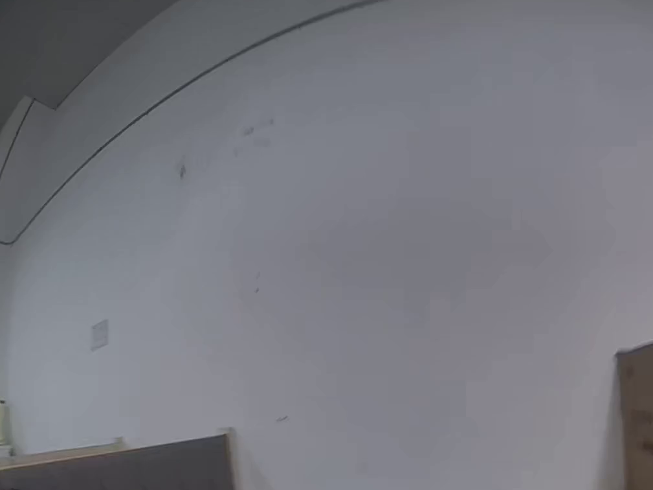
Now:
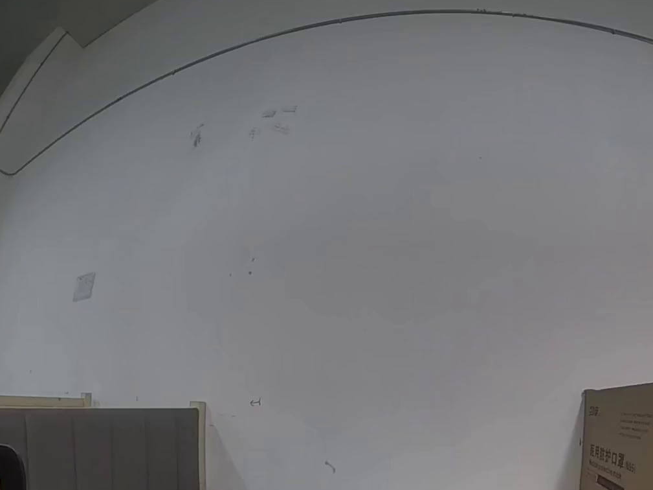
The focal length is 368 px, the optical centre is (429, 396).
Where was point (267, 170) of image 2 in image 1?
[255, 188]
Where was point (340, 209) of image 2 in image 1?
[334, 212]
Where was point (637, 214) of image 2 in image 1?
[638, 162]
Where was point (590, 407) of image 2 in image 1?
[625, 369]
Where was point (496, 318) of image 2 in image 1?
[512, 293]
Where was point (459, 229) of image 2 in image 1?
[457, 209]
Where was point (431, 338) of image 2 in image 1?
[448, 324]
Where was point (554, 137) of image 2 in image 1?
[537, 100]
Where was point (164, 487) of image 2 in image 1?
out of view
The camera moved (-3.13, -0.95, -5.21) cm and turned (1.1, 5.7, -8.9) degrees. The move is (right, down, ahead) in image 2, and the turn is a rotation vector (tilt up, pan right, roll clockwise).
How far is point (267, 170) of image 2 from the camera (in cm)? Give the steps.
Match in image 1: (255, 188)
Lens distortion: too large to triangulate
Depth ≈ 140.8 cm
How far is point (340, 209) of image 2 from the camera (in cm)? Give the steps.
Match in image 1: (334, 212)
Lens distortion: too large to triangulate
Depth ≈ 137.5 cm
